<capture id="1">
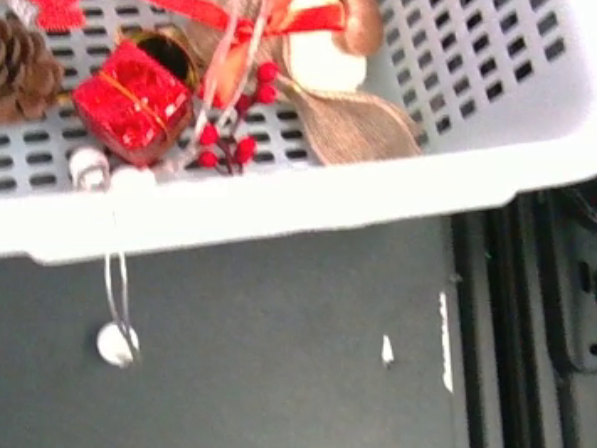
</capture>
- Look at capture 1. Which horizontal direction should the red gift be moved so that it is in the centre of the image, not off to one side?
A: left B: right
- B
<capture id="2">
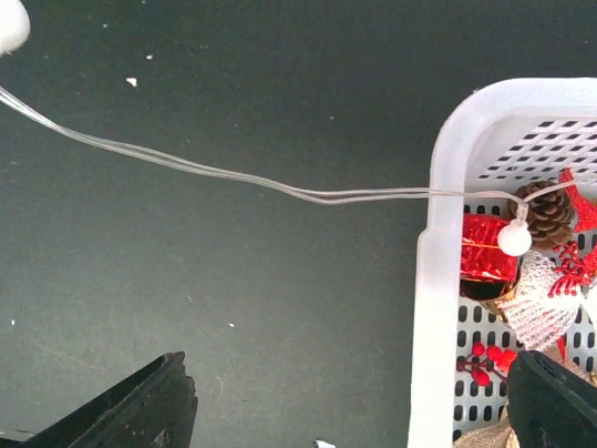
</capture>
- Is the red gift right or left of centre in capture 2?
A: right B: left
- A
